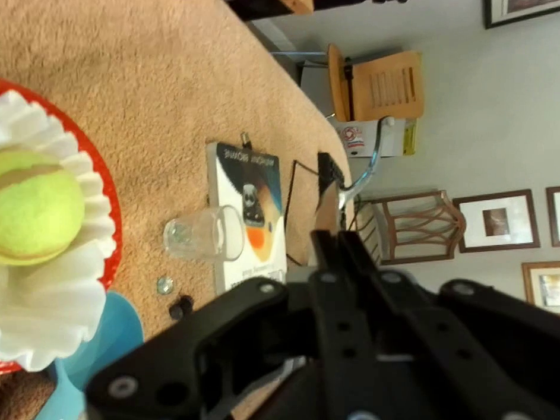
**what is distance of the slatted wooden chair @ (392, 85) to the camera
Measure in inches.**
around 106.1 inches

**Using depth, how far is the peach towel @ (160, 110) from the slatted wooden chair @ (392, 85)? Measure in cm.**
around 250.7 centimeters

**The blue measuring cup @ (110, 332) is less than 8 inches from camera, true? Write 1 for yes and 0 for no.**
0

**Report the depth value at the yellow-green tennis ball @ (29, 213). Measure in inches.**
around 8.3 inches

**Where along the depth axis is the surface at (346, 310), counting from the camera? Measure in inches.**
around 4.1 inches

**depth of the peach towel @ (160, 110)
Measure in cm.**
around 40.9 centimeters

